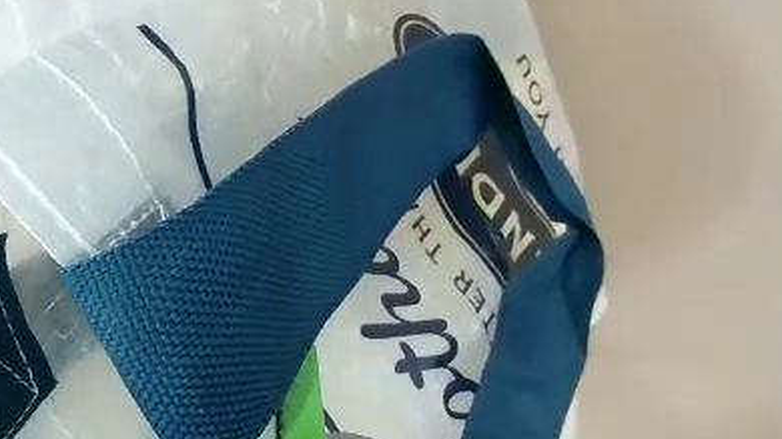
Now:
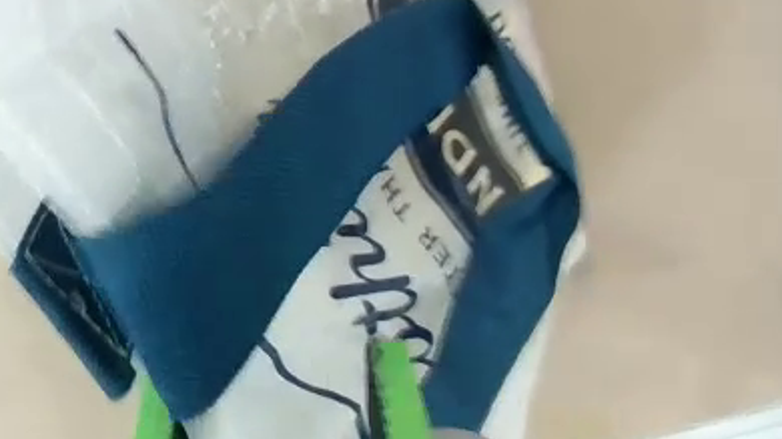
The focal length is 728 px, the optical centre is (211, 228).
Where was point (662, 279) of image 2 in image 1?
[627, 391]
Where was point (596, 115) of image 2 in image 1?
[614, 218]
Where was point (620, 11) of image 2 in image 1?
[667, 126]
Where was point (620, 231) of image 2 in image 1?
[602, 334]
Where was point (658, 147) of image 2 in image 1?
[662, 265]
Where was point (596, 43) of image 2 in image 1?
[635, 150]
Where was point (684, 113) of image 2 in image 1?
[696, 239]
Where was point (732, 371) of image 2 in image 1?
out of view
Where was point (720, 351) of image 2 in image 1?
out of view
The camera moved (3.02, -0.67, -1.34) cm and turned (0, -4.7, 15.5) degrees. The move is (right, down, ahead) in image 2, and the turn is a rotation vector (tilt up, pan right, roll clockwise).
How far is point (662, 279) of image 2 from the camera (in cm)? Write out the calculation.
Same point in image 1: (627, 391)
Lens distortion: too large to triangulate
Depth ~ 36.2 cm
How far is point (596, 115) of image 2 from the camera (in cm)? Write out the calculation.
Same point in image 1: (614, 218)
Lens distortion: too large to triangulate
Depth ~ 33.3 cm
